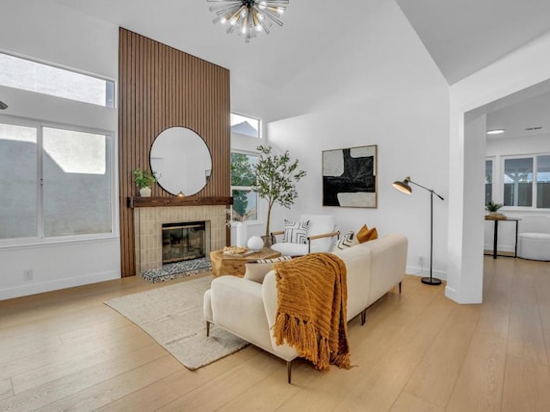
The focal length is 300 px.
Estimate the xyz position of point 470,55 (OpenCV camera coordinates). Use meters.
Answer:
(1.72, -1.33, 2.67)

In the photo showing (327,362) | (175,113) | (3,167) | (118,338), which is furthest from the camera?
(175,113)

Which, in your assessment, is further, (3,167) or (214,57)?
(214,57)

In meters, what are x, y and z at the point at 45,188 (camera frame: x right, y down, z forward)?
(-2.86, -0.22, 3.61)

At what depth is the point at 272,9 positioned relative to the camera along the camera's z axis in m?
3.13

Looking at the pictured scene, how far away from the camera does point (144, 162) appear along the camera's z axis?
4.47 m

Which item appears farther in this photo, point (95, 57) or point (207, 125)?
point (207, 125)

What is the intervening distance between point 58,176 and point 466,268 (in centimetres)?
500

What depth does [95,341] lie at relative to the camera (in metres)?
2.41

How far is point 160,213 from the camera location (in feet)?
14.9

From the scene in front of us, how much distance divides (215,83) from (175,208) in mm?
2442

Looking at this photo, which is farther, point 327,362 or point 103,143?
point 103,143

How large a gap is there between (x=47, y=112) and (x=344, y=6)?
4.57 meters

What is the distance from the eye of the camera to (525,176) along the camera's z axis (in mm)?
6301

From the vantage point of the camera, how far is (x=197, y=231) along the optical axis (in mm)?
5255

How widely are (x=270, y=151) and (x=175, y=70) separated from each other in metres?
2.38

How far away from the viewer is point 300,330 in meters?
1.84

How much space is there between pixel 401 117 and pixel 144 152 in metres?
3.94

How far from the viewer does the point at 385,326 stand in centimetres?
276

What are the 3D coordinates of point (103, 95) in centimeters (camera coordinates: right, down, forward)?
(-241, -155, 409)

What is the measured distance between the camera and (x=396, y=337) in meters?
2.56

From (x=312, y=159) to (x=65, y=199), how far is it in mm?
4033

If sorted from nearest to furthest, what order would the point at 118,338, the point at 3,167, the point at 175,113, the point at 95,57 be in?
the point at 118,338
the point at 3,167
the point at 95,57
the point at 175,113
